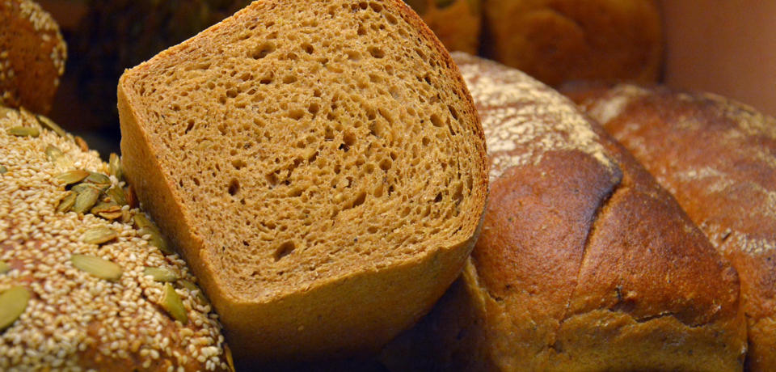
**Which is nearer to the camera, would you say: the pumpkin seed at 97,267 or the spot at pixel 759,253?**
pumpkin seed at 97,267

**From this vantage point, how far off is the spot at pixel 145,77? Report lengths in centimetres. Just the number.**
28.4

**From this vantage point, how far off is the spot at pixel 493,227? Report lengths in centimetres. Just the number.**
31.7

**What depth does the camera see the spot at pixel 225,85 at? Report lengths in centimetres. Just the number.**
28.5

